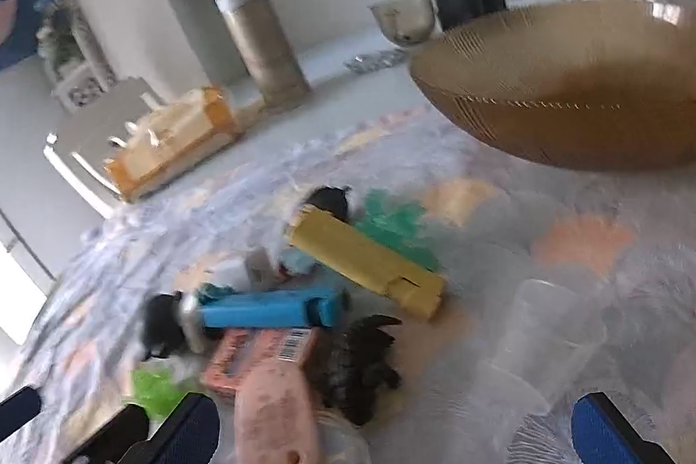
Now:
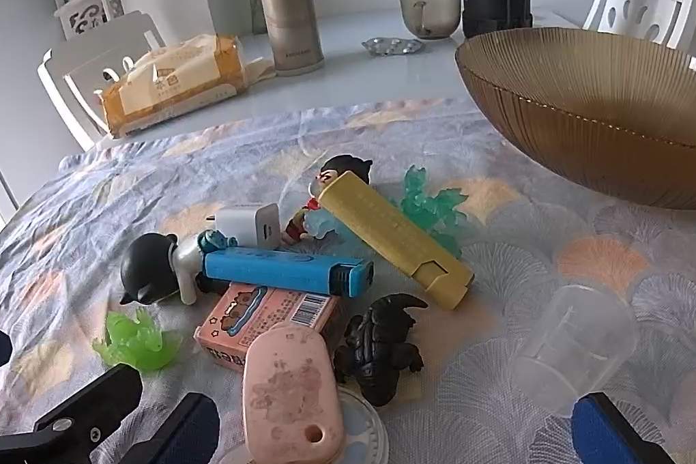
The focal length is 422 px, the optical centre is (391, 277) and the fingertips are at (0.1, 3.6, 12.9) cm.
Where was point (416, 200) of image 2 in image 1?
[375, 222]
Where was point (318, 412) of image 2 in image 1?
[297, 437]
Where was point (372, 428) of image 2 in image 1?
[353, 446]
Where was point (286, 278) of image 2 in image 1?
[269, 318]
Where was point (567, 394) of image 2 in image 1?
[528, 392]
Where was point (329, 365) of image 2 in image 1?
[307, 393]
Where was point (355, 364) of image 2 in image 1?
[331, 389]
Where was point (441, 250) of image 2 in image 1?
[410, 265]
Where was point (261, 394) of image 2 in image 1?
[250, 426]
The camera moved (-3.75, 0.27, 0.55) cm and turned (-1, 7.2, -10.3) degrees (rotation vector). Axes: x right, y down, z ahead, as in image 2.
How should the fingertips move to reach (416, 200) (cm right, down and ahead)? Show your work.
Match in image 1: (375, 222)
Lens distortion: small
Without the rotation = (375, 222) rotated by (1, -7.2, 10.3) degrees = (333, 207)
Disparity in x = 333 − 416 = -83 px
Pixels from centre = 333 − 391 = -58 px
Depth = (focal length × move right − pixels from centre × move ahead) ÷ disparity = (422 × (-3.75) − (-58) × 0.55) ÷ (-83) = (-1582.5 − (-31.9)) ÷ (-83) = -1550.6 ÷ (-83) = 18.7 cm
Right of the camera = (x − centre x) × depth ÷ focal length = (416 − 391) × 18.7 ÷ 422 = 1.1 cm
Down from the camera = (y − centre y) × depth ÷ focal length = (200 − 277) × 18.7 ÷ 422 = -3.4 cm
From the fingertips = (right, down, depth) − fingertips = (1.1, -3.4, 18.7) − (0.1, 3.6, 12.9) = (1.0, -7.0, 5.8) cm
Between the fingers? no
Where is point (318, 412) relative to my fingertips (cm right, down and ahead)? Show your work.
Match in image 1: (297, 437)
Lens distortion: small
Without the rotation = (297, 437) rotated by (1, -7.2, 10.3) degrees = (213, 410)
Disparity in x = 213 − 318 = -105 px
Pixels from centre = 213 − 391 = -178 px
Depth = (focal length × move right − pixels from centre × move ahead) ÷ disparity = (422 × (-3.75) − (-178) × 0.55) ÷ (-105) = (-1582.5 − (-97.9)) ÷ (-105) = -1484.6 ÷ (-105) = 14.1 cm
Right of the camera ≈ -2.5 cm
Down from the camera ≈ 4.7 cm
From the fingertips = (right, down, depth) − fingertips = (-2.5, 4.7, 14.1) − (0.1, 3.6, 12.9) = (-2.6, 1.1, 1.2) cm
Between the fingers? maybe
